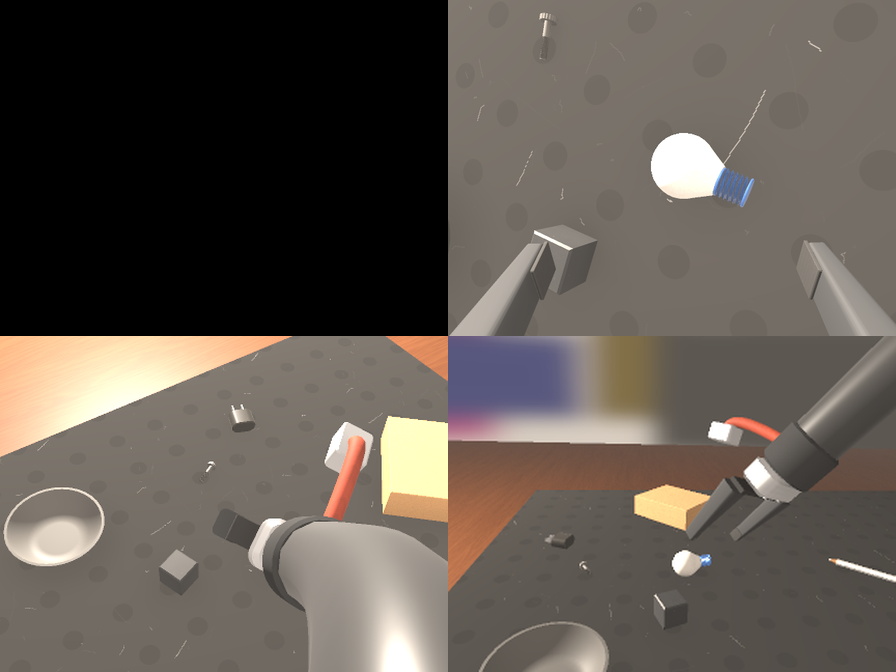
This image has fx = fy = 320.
What is the depth value of the bulb seen at (696, 171)? It's 162 mm away.
the depth at point (469, 158)? I'd say 257 mm.
Is point (550, 220) nearer to the camera than point (828, 230), or the other way round? That's point (828, 230).
